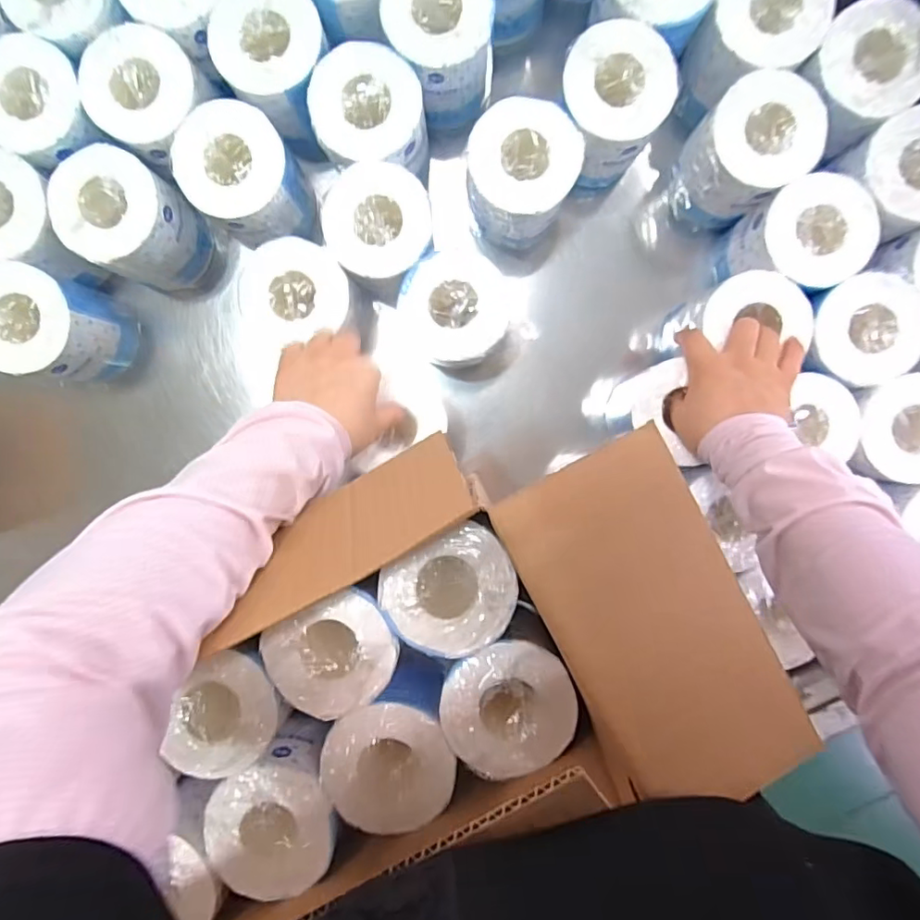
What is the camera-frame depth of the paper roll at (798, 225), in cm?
52.0
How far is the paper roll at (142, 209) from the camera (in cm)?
52.4
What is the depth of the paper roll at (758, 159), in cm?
50.7
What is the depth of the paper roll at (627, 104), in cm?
51.4
